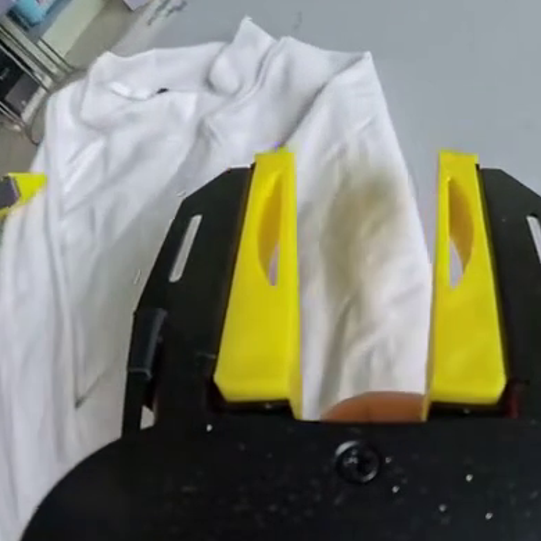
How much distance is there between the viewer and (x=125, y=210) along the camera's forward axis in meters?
0.28

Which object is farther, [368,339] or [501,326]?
[368,339]

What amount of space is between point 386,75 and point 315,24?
9.0 cm

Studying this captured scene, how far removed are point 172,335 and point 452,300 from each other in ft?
0.18

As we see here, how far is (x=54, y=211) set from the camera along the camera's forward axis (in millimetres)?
298

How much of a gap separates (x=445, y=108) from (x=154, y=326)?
0.20 m

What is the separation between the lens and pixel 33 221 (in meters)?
0.30

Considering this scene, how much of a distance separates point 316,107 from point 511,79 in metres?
0.12

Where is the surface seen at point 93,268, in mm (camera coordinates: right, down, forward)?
(-128, 4, 278)

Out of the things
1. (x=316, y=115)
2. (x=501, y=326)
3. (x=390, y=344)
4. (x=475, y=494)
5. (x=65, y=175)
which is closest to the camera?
(x=475, y=494)

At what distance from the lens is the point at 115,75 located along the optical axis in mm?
298

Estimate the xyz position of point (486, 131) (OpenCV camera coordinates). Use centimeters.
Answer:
(11.6, -7.2, 17.8)

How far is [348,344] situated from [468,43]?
7.80 inches

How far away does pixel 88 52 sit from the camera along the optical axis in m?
1.45

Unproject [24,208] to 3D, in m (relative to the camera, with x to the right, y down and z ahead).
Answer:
(-0.211, -0.038, 0.305)

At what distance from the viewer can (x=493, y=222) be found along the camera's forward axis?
8.0 centimetres

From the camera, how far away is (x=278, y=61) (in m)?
0.26

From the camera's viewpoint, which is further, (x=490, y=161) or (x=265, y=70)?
(x=265, y=70)

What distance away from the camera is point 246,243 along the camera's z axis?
0.09 meters

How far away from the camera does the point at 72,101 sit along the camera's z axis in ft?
1.00

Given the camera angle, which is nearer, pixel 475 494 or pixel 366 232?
pixel 475 494

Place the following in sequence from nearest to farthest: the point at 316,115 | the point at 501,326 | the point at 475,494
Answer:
1. the point at 475,494
2. the point at 501,326
3. the point at 316,115

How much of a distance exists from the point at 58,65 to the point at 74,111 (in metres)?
1.57
